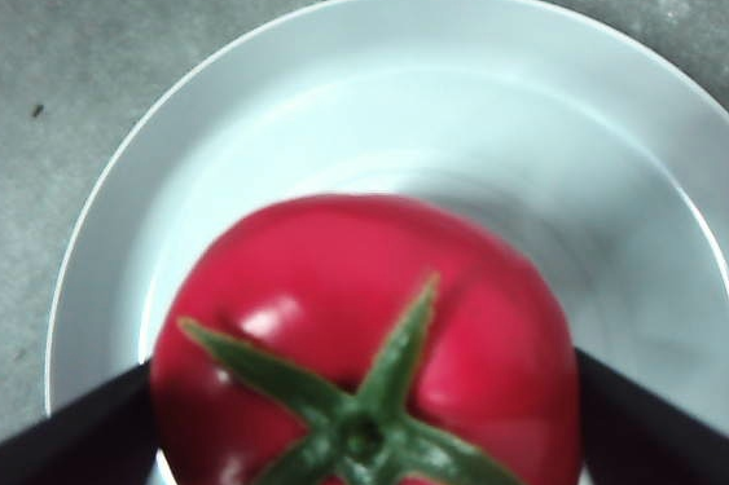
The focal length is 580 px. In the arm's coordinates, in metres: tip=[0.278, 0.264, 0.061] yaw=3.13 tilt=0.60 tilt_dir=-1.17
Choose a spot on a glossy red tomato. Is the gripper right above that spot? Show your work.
Glossy red tomato: pixel (370, 321)
Going straight down, the gripper lands at: (372, 367)
Gap right in the picture ≈ 0.008 m
Gap up in the picture ≈ 0.009 m
Picture right, in the arm's axes = (cos(yaw), sin(yaw)) = (cos(3.13), sin(3.13)) = (-1.000, 0.012)
Picture up, in the arm's axes = (-sin(yaw), cos(yaw)) = (-0.012, -1.000)
Move = gap right · picture right + gap up · picture up = 0.008 · (-1.000, 0.012) + 0.009 · (-0.012, -1.000) = (-0.008, -0.009) m
Target = tip + move = (0.278, 0.264) + (-0.008, -0.009) = (0.270, 0.255) m
Distance to move = √((-0.008)² + (-0.009)²) = 0.012 m
Lined up (within 0.02 m)? 0.012 < 0.02, so yes
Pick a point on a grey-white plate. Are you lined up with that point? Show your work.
Grey-white plate: pixel (461, 88)
Going straight down, the gripper lands at: (372, 367)
Gap right in the picture ≈ 0.017 m
Gap up in the picture ≈ 0.071 m
Picture right, in the arm's axes = (cos(yaw), sin(yaw)) = (cos(3.13), sin(3.13)) = (-1.000, 0.012)
Picture up, in the arm's axes = (-sin(yaw), cos(yaw)) = (-0.012, -1.000)
Move = gap right · picture right + gap up · picture up = 0.017 · (-1.000, 0.012) + 0.071 · (-0.012, -1.000) = (-0.018, -0.071) m
Target = tip + move = (0.278, 0.264) + (-0.018, -0.071) = (0.260, 0.193) m
Distance to move = √((-0.018)² + (-0.071)²) = 0.073 m
Lined up (within 0.02 m)? 0.073 ≥ 0.02, so no
